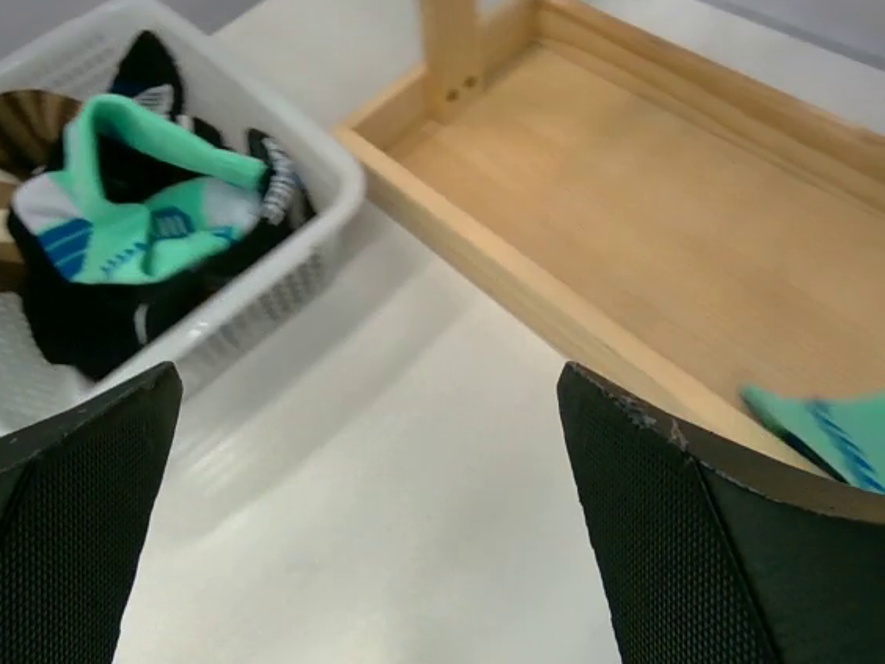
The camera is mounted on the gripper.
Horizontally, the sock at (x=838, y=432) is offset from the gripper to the right.
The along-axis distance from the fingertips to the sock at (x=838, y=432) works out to 66 mm.
